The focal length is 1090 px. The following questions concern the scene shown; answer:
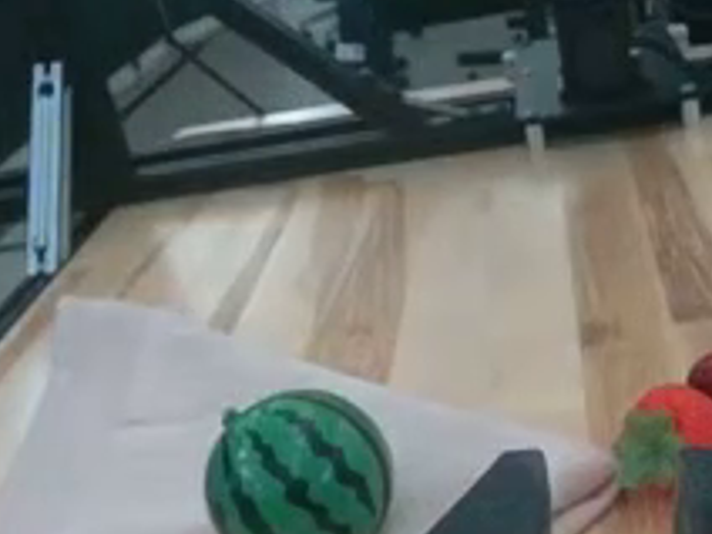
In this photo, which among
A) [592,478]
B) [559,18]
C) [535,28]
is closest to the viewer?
[592,478]

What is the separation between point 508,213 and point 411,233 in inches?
2.33

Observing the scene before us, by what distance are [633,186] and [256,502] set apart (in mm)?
372

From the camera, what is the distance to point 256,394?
0.498m

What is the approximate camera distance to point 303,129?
832 millimetres

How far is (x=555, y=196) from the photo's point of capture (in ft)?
2.149

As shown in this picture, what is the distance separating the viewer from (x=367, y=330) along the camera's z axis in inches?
21.66

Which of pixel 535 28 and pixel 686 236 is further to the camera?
pixel 535 28

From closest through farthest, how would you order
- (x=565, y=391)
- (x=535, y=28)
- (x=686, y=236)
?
1. (x=565, y=391)
2. (x=686, y=236)
3. (x=535, y=28)

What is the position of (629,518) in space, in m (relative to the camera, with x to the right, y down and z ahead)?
(0.096, 0.088, 0.369)

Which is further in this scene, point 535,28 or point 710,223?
point 535,28

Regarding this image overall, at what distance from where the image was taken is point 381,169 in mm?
771

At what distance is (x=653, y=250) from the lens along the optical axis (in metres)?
0.557

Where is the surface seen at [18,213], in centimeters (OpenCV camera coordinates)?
(-24.1, -3.8, 83.7)

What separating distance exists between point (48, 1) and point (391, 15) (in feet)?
1.461

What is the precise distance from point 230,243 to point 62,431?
216 millimetres

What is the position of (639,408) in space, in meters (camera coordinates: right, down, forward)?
(0.100, 0.050, 0.375)

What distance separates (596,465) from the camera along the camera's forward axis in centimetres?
38.1

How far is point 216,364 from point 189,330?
0.040 meters

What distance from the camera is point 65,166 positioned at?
0.760m

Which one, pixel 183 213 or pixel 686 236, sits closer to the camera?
pixel 686 236

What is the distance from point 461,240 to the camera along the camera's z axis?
627mm

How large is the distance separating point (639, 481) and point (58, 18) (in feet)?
1.813
